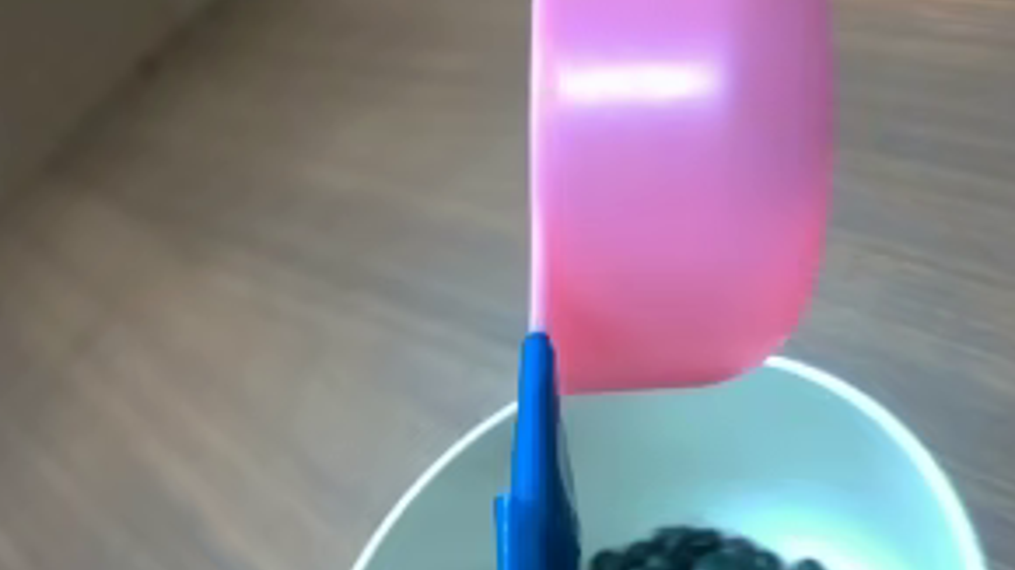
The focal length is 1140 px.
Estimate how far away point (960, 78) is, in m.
0.457
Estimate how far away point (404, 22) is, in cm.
72.0
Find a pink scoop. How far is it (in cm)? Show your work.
Location: (680, 57)
Edges: (530, 115), (831, 115)
Apparent span = 831 - 530 = 301 px
Real span ≈ 3.7 cm
Depth = focal length · real span / apparent span = 1140 · 3.7 / 301 = 14.0 cm
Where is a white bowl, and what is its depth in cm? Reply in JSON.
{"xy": [771, 459], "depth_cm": 30.1}
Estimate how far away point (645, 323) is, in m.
0.138
